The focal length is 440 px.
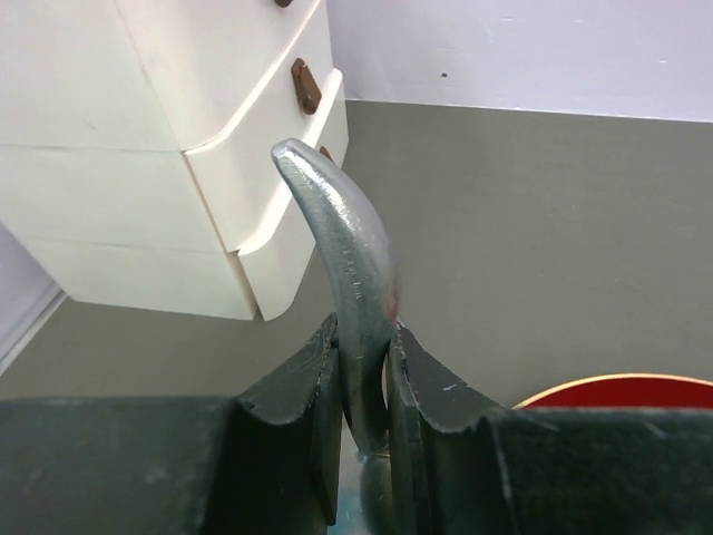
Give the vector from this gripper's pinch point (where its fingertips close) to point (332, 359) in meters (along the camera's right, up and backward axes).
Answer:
(-0.008, -0.002, 0.046)

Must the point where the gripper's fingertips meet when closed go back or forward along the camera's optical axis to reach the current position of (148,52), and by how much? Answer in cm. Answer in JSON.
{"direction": "forward", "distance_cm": 4.1}

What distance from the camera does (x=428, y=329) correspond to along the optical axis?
32.5cm

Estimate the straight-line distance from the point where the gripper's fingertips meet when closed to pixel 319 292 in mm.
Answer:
209

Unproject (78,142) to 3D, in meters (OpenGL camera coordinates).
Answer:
(-0.154, 0.068, -0.233)

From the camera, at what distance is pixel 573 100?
501 millimetres

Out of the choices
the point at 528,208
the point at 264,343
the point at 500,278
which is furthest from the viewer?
the point at 528,208

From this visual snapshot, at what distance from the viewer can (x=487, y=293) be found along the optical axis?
343 mm

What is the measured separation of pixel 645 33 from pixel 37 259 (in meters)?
0.594

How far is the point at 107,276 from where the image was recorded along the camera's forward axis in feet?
1.082

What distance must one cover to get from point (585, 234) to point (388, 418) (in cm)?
32.7

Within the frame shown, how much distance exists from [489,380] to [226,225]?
0.200 meters

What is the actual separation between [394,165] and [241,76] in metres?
0.235

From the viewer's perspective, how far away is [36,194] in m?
0.272

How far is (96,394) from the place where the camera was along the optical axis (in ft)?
1.005

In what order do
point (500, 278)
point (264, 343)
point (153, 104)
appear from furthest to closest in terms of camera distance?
point (500, 278) → point (264, 343) → point (153, 104)

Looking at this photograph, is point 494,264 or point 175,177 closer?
point 175,177

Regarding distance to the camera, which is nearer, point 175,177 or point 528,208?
point 175,177

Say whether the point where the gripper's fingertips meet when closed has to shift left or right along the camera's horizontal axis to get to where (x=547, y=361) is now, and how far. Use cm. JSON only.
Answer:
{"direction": "right", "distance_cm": 12.8}

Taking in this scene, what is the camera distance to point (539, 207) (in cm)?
40.4

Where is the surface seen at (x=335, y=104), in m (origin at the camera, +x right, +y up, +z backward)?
(-0.025, 0.158, -0.418)

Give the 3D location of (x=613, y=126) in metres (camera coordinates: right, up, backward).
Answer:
(0.283, 0.160, -0.486)

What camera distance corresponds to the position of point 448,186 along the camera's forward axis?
17.05 inches

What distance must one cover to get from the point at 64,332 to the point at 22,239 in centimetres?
8.0

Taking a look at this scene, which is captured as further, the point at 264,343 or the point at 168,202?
the point at 264,343

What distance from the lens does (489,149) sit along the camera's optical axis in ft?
1.541

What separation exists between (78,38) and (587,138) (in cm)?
46.9
